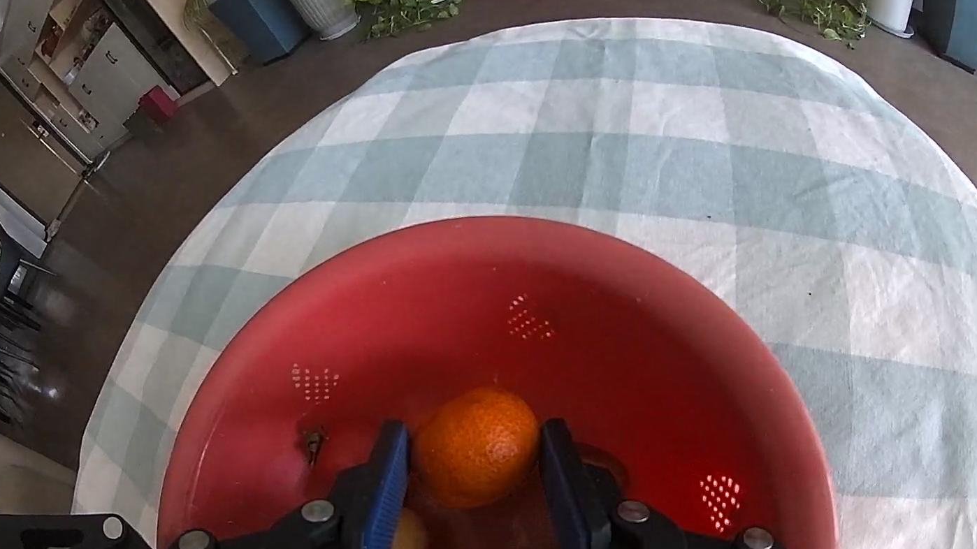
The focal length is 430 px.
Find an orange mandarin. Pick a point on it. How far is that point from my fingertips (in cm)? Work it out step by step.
Where the fingertips would meet: at (476, 441), depth: about 12.9 cm
Orange mandarin: at (478, 453), depth: about 11.1 cm
Forward = object depth - fingertip depth = 11.1 - 12.9 = -1.8 cm
Right of the fingertips: about 0.0 cm
Down from the fingertips: about -0.2 cm
Distance = sqrt(forward^2 + right^2 + down^2) = sqrt((-1.8)^2 + 0.0^2 + (-0.2)^2) = 1.8 cm
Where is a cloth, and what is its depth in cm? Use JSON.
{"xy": [681, 132], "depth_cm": 18.6}
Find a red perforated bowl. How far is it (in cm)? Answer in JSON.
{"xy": [785, 397], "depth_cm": 7.5}
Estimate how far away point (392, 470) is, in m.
0.10
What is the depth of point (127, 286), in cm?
135.8
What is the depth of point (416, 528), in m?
0.13
